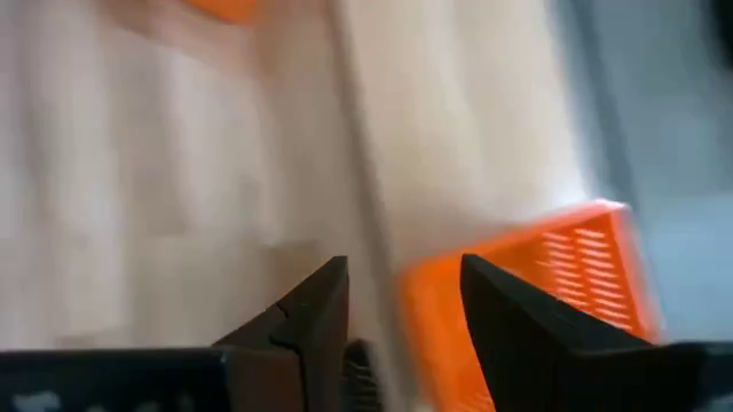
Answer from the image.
Is the orange basket located at column 536, row 259 sitting left or right of the fingertips? -> right
Distance of the orange basket located at column 536, row 259 from the lens? -> 11.1 in
